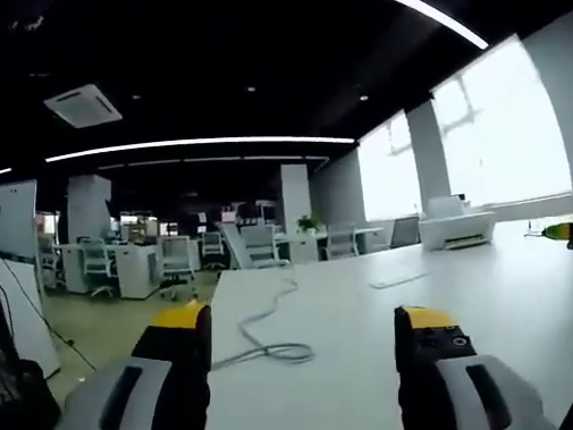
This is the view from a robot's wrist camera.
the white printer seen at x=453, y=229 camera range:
1.00 m.
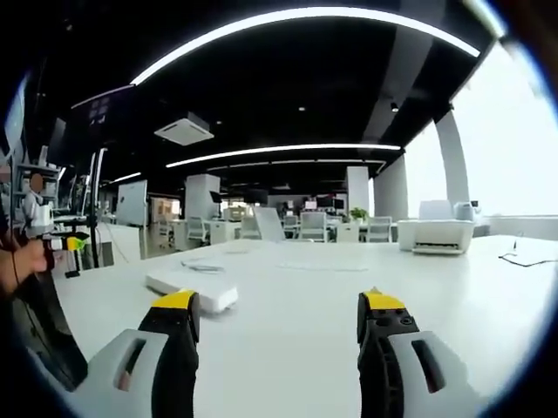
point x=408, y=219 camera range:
3.72 m.
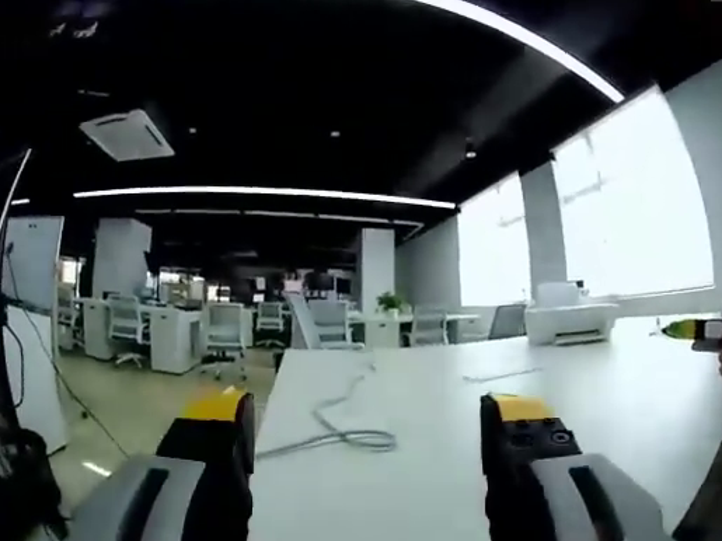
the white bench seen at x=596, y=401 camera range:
0.35 m.
